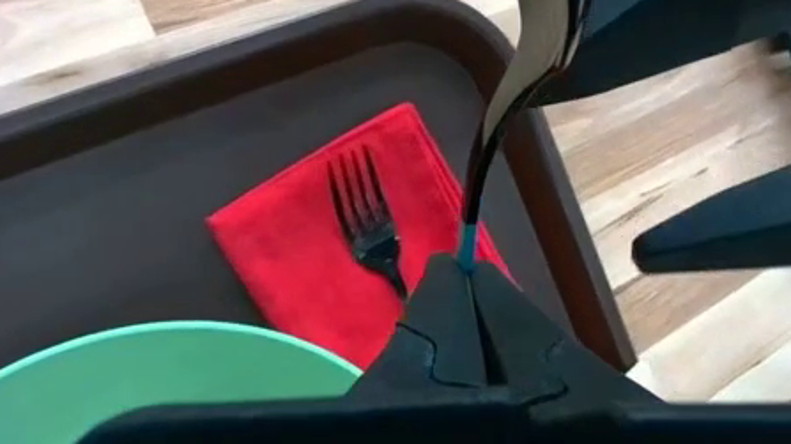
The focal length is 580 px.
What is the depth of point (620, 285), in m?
0.34
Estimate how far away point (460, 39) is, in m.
0.30
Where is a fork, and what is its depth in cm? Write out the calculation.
Pixel: (358, 193)
Endpoints: (345, 157), (384, 279)
Apparent size = √((384 − 345)² + (279 − 157)²) = 128 px
Physical size ≈ 6.3 cm
Depth = focal length × physical size ÷ apparent size = 580 × 6.3 ÷ 128 = 28.5 cm
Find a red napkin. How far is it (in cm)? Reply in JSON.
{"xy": [326, 301], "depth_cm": 27.8}
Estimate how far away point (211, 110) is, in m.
0.27
